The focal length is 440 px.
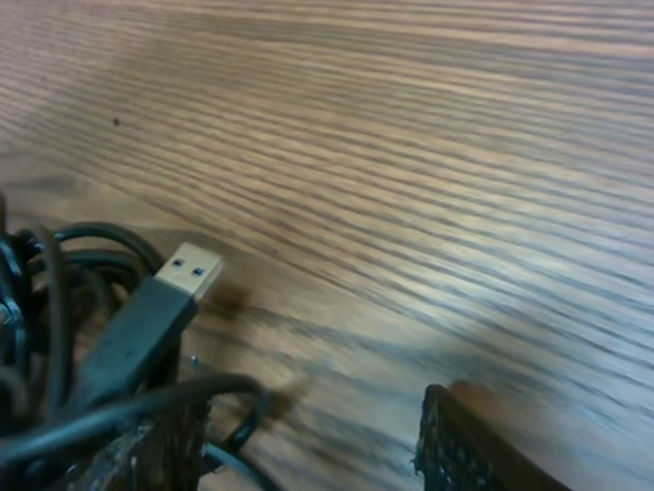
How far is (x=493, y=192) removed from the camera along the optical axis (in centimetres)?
12.4

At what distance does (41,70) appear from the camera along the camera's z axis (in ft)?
0.750

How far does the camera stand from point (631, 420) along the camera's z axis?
0.096 meters

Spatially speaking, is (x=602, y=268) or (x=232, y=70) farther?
(x=232, y=70)

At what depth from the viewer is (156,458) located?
0.064 metres

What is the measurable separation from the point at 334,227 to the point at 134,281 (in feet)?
0.218

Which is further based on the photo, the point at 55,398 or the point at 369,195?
the point at 369,195

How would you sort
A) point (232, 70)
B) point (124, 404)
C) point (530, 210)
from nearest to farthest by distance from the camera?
point (124, 404) → point (530, 210) → point (232, 70)

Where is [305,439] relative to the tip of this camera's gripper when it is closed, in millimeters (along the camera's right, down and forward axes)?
(-3, 17, 22)

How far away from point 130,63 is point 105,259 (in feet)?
0.363

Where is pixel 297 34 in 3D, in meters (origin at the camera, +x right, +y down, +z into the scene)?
(-0.012, -0.083, 0.173)

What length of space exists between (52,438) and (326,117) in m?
0.120

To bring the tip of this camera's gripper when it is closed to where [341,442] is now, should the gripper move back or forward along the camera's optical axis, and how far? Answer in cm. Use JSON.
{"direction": "forward", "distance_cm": 1.9}

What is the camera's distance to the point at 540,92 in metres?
0.131

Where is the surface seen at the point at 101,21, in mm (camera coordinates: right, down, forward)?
(-118, -117, 226)

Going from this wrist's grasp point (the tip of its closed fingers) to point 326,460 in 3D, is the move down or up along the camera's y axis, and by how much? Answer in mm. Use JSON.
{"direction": "down", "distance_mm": 21}

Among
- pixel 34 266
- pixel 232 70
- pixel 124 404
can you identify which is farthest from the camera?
pixel 232 70

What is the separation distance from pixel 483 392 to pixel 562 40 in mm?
107

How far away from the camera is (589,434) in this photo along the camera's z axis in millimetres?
98

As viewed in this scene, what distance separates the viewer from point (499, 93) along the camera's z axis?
0.442 ft

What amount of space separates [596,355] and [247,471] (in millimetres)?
91

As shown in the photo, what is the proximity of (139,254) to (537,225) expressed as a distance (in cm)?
12.0

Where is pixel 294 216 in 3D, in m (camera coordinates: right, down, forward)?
(-0.010, -0.009, 0.143)

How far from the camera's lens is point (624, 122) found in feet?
0.391

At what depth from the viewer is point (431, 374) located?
0.370 feet

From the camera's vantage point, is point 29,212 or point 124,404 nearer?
point 124,404

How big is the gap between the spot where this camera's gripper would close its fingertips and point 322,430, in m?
0.026
